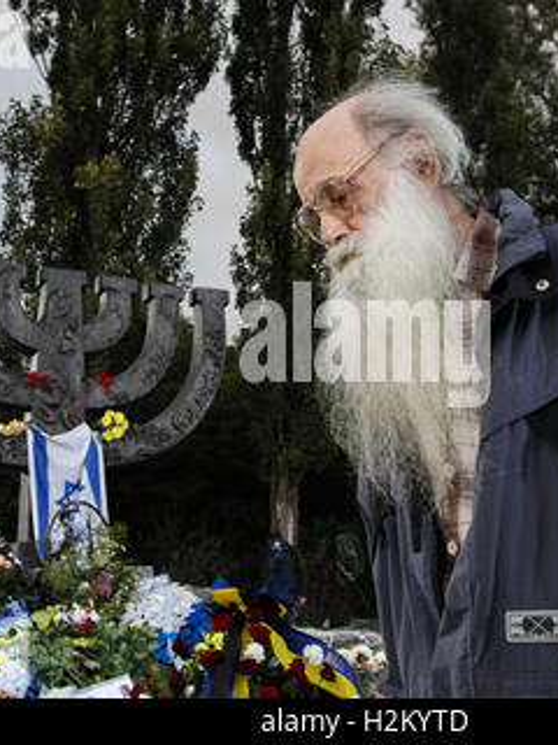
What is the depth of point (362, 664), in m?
2.976
